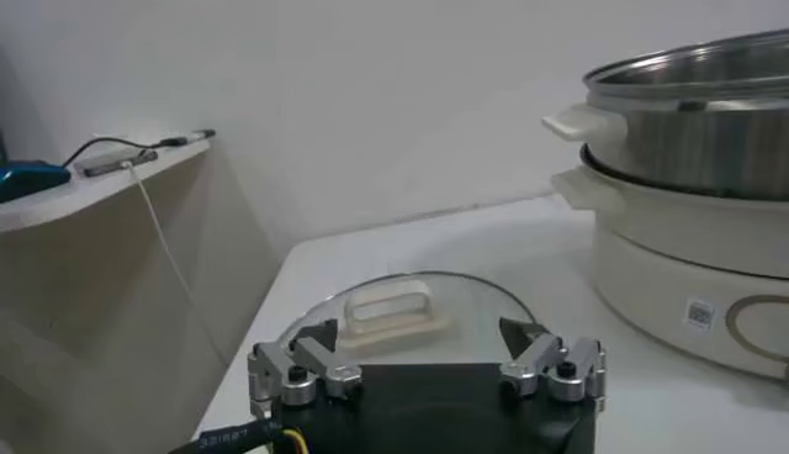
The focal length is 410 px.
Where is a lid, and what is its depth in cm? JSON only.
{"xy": [417, 317], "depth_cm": 39.6}
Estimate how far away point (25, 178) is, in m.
0.430
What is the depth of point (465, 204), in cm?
71.9
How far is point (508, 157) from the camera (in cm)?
68.7
